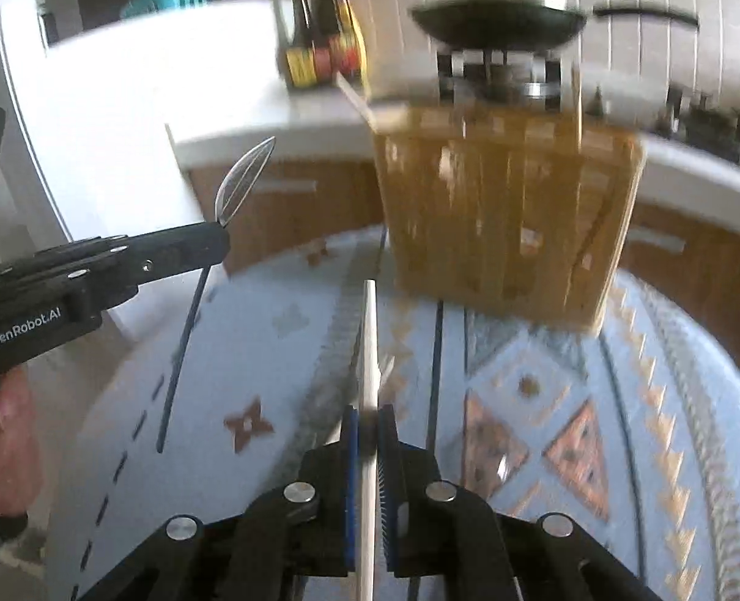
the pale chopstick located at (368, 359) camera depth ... 13.5 centimetres
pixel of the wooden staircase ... No wooden staircase visible
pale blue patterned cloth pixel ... (553, 420)
